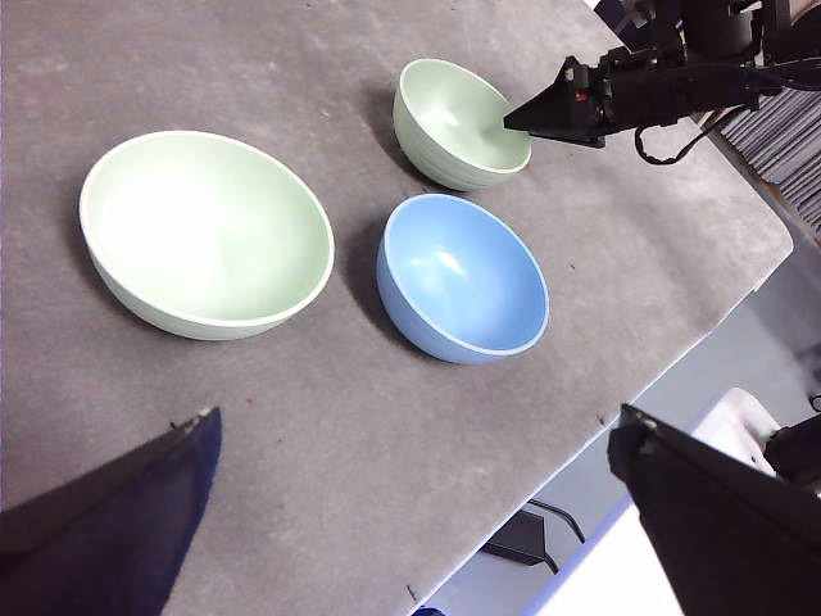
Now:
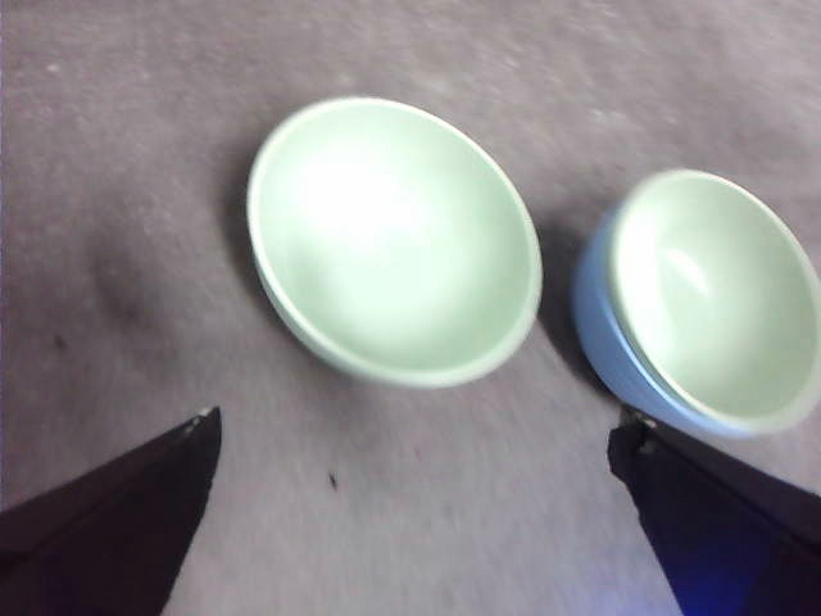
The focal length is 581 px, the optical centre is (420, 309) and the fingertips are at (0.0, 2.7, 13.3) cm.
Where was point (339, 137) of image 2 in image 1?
[155, 163]
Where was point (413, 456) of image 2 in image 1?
[245, 404]
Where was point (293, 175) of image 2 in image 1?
[117, 191]
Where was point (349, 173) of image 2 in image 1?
[169, 192]
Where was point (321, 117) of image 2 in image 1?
[135, 146]
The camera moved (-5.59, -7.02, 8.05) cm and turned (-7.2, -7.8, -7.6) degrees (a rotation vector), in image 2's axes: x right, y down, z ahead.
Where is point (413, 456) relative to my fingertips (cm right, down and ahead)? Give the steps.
In image 1: (245, 404)
Lens distortion: small
Corrected for the turn = (245, 404) rotated by (7.2, 7.8, 7.6) degrees = (324, 311)
Shift in y = 311 − 456 = -145 px
Pixels from centre = 311 − 309 = 2 px
Depth = (focal length × move down − pixels from centre × move ahead) ÷ shift = (581 × (-7.02) − 2 × 8.05) ÷ (-145) = (-4078.62 − 16.1) ÷ (-145) = -4094.72 ÷ (-145) = 28.2 cm
Right of the camera = (x − centre x) × depth ÷ focal length = (413 − 420) × 28.2 ÷ 581 = -0.3 cm
Down from the camera = (y − centre y) × depth ÷ focal length = (456 − 309) × 28.2 ÷ 581 = 7.1 cm
From the fingertips = (right, down, depth) − fingertips = (-0.3, 7.1, 28.2) − (0.0, 2.7, 13.3) = (-0.3, 4.4, 14.9) cm
Would the fingertips close on that exact spot? no
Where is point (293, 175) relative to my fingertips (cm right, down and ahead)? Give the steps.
In image 1: (117, 191)
Lens distortion: small
Corrected for the turn = (117, 191) rotated by (7.2, 7.8, 7.6) degrees = (224, 88)
Shift in y = 88 − 175 = -87 px
Pixels from centre = 88 − 309 = -221 px
Depth = (focal length × move down − pixels from centre × move ahead) ÷ shift = (581 × (-7.02) − (-221) × 8.05) ÷ (-87) = (-4078.62 − (-1779.05)) ÷ (-87) = -2299.57 ÷ (-87) = 26.4 cm
Right of the camera = (x − centre x) × depth ÷ focal length = (293 − 420) × 26.4 ÷ 581 = -5.8 cm
Down from the camera = (y − centre y) × depth ÷ focal length = (175 − 309) × 26.4 ÷ 581 = -6.1 cm
From the fingertips = (right, down, depth) − fingertips = (-5.8, -6.1, 26.4) − (0.0, 2.7, 13.3) = (-5.8, -8.8, 13.1) cm
Would the fingertips close on that exact spot? no
